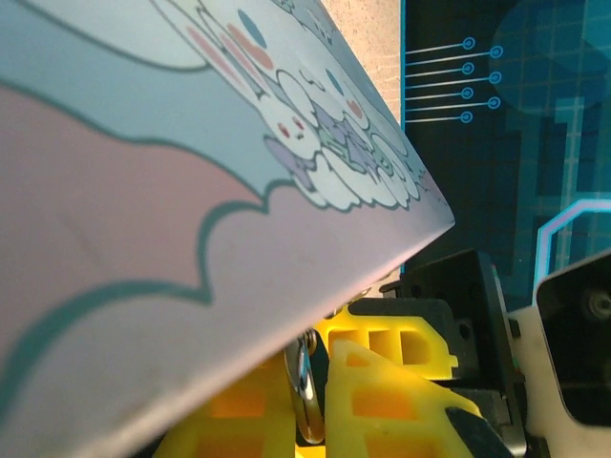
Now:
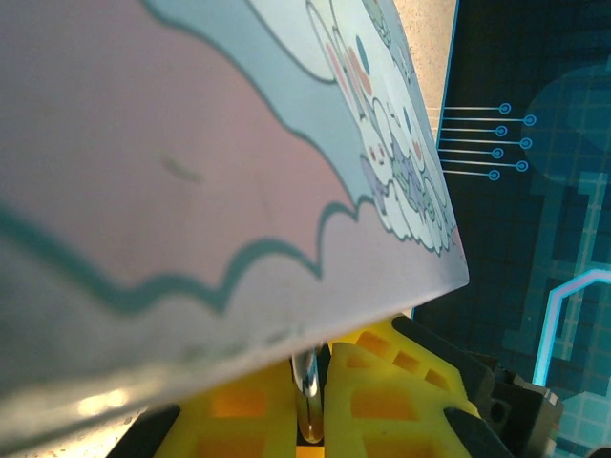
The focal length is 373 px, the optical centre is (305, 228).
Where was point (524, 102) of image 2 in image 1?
[488, 33]
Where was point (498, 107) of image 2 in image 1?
[462, 42]
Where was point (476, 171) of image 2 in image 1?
[447, 115]
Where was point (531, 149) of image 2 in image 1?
[501, 83]
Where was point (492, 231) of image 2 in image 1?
[471, 176]
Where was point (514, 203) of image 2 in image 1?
[490, 144]
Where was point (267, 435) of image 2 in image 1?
on the gripper
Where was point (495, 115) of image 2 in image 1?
[460, 52]
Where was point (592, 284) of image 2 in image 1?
[580, 216]
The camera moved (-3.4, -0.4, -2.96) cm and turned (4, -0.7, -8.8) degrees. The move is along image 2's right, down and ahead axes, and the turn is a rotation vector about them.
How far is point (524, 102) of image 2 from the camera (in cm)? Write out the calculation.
Same point in image 1: (488, 33)
Lens distortion: small
Corrected for the turn = (488, 33) rotated by (-4, 0.7, 8.8) degrees = (513, 93)
Parallax in x = 513 - 524 = -11 px
Pixels from centre = 513 - 305 = 208 px
Depth = (focal length * move right - pixels from centre * move ahead) / parallax = (373 * (-3.4) - 208 * (-2.96)) / (-11) = (-1268.2 - (-615.68)) / (-11) = -652.52 / (-11) = 59.3 cm
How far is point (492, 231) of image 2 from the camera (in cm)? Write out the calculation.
Same point in image 1: (471, 176)
Lens distortion: small
Corrected for the turn = (471, 176) rotated by (-4, 0.7, 8.8) degrees = (480, 228)
Parallax in x = 480 - 492 = -12 px
Pixels from centre = 480 - 305 = 175 px
Depth = (focal length * move right - pixels from centre * move ahead) / parallax = (373 * (-3.4) - 175 * (-2.96)) / (-12) = (-1268.2 - (-518)) / (-12) = -750.2 / (-12) = 62.5 cm
